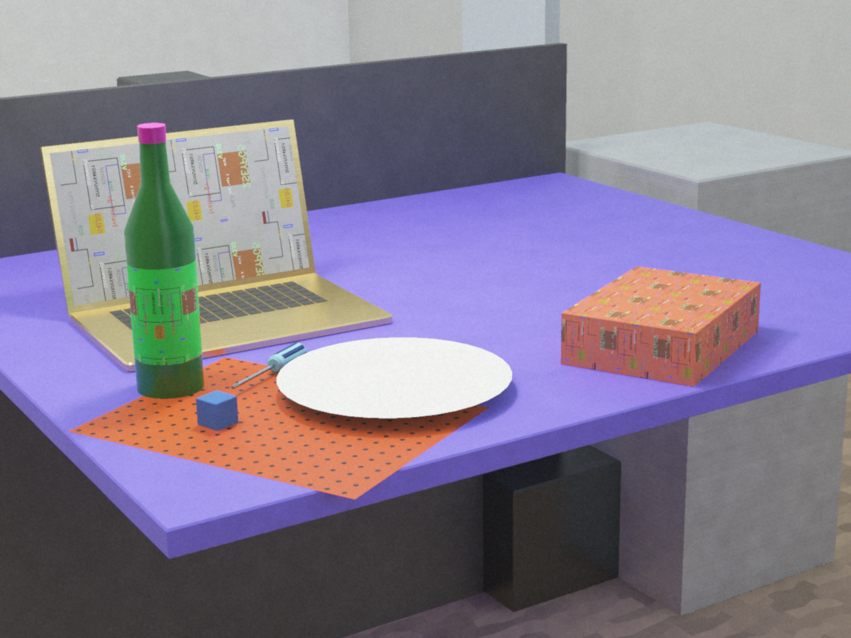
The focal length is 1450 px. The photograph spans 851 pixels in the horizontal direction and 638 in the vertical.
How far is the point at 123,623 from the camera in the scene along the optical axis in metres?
2.49

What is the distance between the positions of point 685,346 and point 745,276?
47.0 centimetres

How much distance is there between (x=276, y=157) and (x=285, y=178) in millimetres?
33

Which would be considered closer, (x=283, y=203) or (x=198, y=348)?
(x=198, y=348)

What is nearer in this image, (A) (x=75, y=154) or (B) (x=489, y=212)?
(A) (x=75, y=154)

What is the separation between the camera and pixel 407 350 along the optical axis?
173.1 cm

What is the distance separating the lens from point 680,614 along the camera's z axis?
9.175ft

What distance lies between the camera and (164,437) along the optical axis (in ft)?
4.97

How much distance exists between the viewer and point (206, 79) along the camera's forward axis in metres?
2.32

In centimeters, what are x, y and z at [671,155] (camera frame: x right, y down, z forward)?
(46.5, -31.0, 275.2)

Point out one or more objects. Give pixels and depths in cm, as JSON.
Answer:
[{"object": "block", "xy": [217, 410], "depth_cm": 152.2}, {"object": "laptop", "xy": [232, 239], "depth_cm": 200.3}]

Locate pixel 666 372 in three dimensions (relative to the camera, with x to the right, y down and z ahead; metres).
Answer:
(0.272, 0.061, 1.643)

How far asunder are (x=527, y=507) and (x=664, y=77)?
6.534 feet

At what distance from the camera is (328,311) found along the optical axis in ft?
6.19

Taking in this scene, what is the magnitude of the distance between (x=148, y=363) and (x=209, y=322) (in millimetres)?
241

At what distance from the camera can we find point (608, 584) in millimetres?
2929

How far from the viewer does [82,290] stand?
1.91 metres

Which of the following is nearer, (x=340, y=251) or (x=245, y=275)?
(x=245, y=275)
